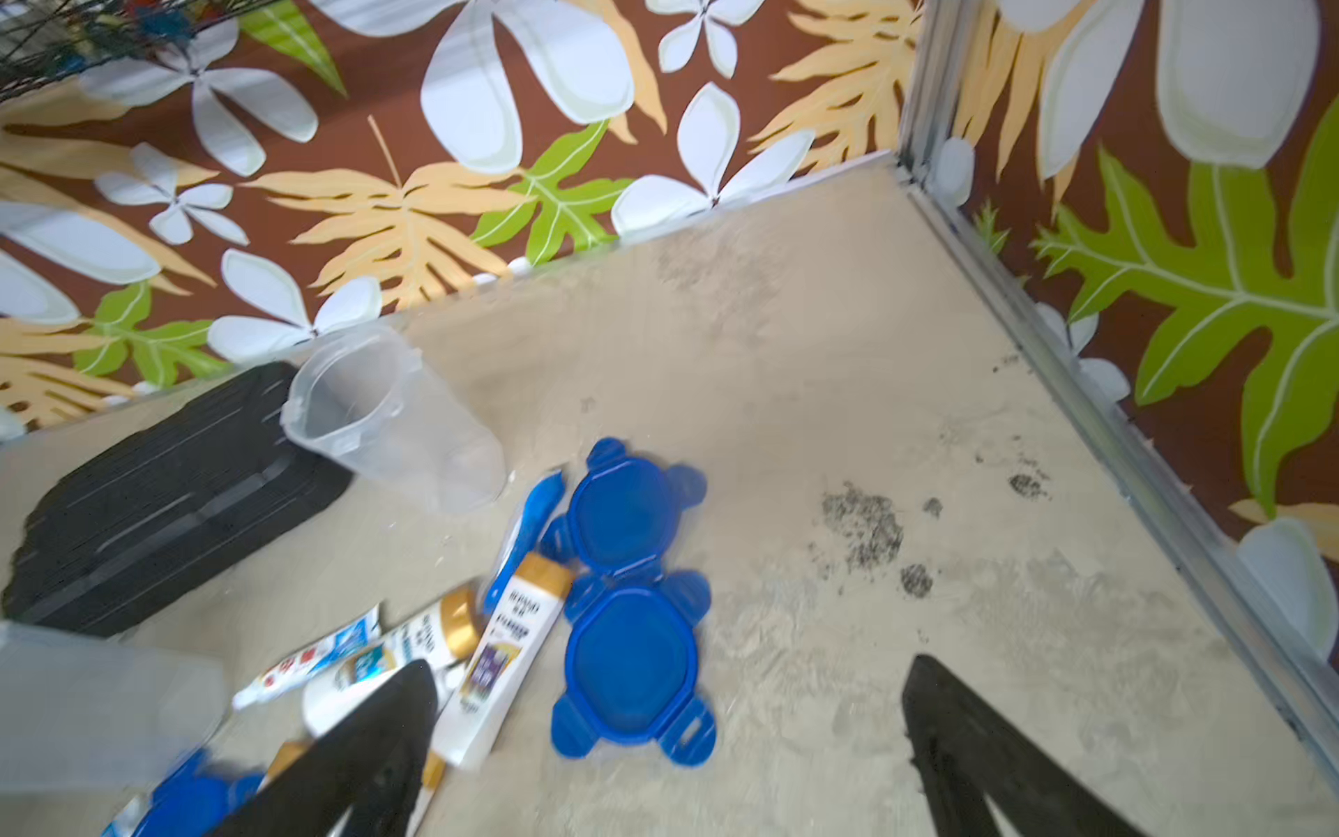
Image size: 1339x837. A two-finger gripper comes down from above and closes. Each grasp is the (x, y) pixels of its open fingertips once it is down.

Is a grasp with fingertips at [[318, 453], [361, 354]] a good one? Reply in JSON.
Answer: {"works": false, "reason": "finger_hits_object"}

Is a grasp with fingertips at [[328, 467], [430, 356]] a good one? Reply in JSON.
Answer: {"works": true}

